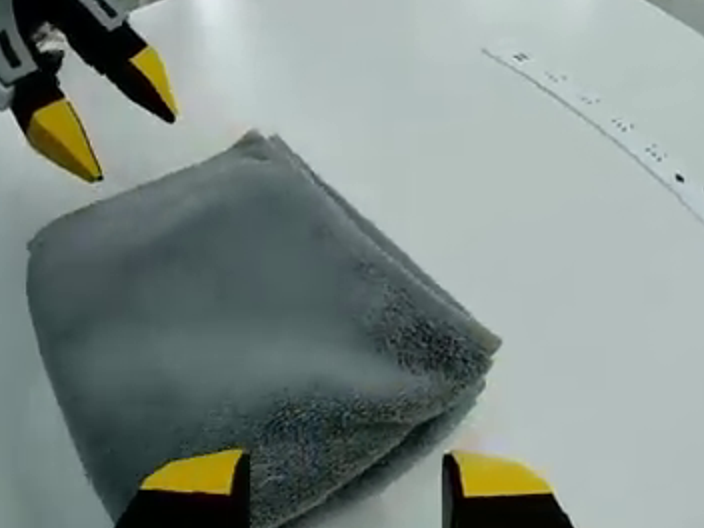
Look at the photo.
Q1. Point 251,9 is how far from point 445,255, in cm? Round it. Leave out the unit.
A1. 44

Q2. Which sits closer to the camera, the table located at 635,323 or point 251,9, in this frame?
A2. table located at 635,323

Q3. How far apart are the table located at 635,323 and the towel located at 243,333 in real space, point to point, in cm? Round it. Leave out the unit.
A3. 21

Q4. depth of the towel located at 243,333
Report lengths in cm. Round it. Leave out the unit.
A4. 16

